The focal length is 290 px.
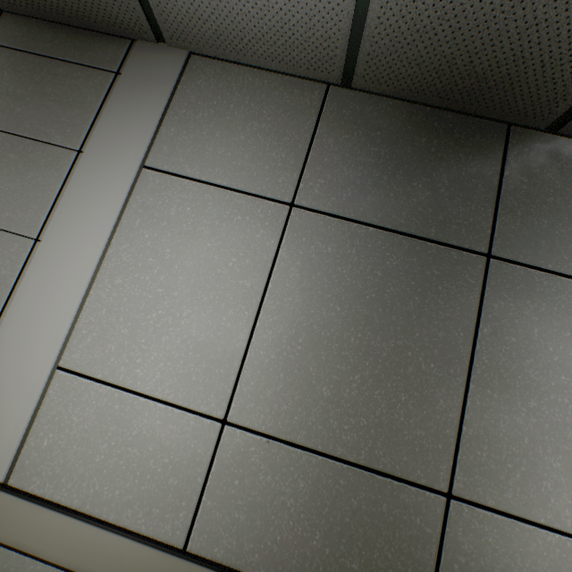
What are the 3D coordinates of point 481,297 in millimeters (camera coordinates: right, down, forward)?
(854, 49, 1250)

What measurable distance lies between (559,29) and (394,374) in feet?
4.53

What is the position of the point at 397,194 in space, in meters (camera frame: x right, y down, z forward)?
(0.53, -0.43, 1.36)

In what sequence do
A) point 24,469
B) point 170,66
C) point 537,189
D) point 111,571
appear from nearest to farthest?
point 111,571, point 24,469, point 537,189, point 170,66

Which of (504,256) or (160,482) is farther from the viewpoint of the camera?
(504,256)

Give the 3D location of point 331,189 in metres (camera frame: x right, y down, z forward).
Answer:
(0.22, -0.46, 1.37)

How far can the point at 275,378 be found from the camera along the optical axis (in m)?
1.21

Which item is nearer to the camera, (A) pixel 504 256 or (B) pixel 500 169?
(A) pixel 504 256

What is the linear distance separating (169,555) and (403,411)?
1.03 metres

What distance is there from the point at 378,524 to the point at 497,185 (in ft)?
5.08

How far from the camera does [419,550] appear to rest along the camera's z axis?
107cm

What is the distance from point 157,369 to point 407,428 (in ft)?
3.49

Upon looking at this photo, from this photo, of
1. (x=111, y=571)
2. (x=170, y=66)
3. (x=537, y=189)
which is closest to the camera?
(x=111, y=571)

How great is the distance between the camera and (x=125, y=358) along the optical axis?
124 centimetres

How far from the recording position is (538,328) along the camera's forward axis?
4.00 ft

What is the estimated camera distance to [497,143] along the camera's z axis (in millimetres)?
1395

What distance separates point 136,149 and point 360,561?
2008 mm

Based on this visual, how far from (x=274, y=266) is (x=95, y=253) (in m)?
0.82

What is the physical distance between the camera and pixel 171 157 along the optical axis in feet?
4.68

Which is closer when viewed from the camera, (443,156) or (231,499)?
(231,499)

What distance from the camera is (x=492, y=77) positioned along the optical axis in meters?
1.21

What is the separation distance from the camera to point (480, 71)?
120cm

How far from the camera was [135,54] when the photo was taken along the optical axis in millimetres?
1519
